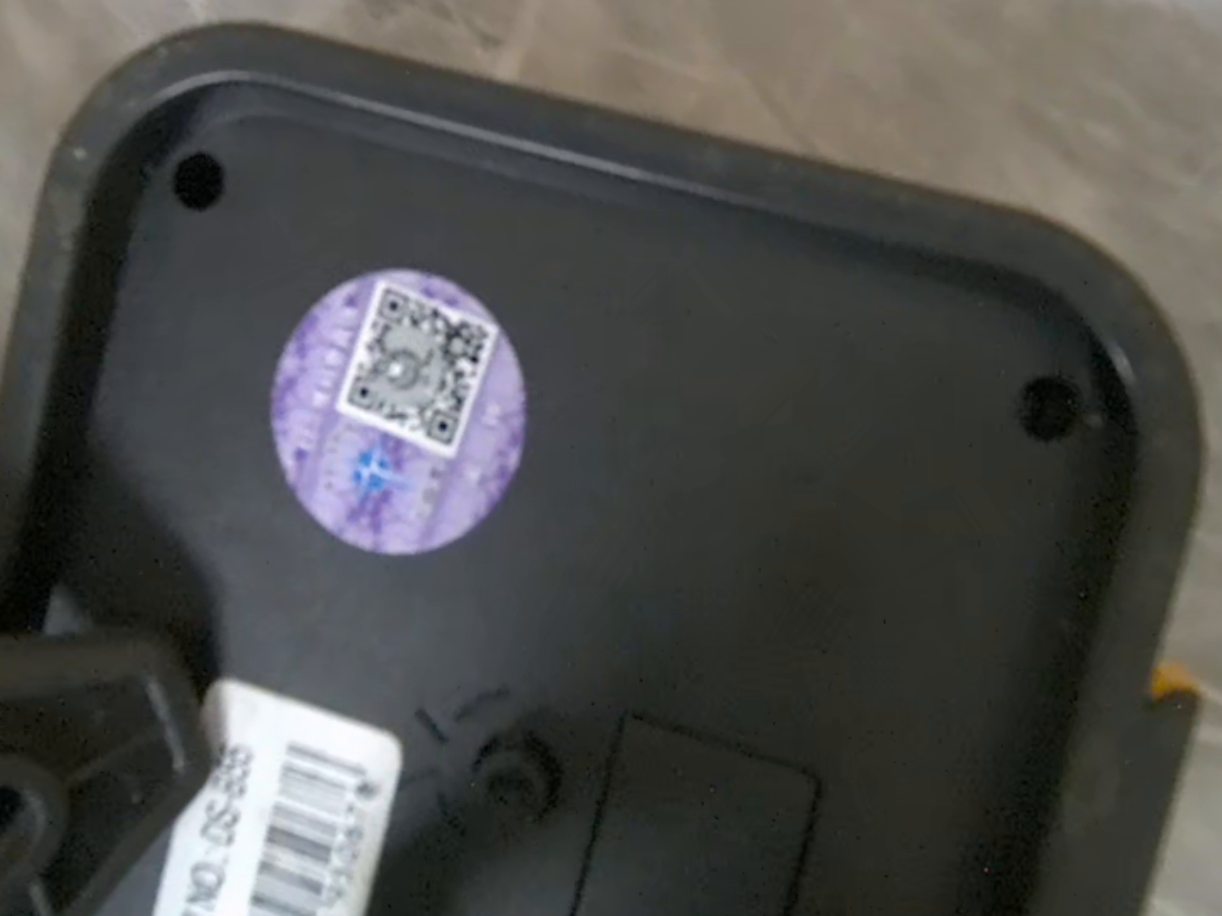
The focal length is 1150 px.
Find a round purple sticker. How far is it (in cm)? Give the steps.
Pixel: (398, 393)
Opposite edges: (271, 411), (526, 411)
Size in the image = 526 − 271 = 255 px
True size ≈ 2.3 cm
Depth = focal length × true size ÷ size in the image = 1150 × 2.3 ÷ 255 = 10.4 cm
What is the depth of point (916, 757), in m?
0.093
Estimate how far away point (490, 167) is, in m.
0.099
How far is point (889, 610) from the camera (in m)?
0.094
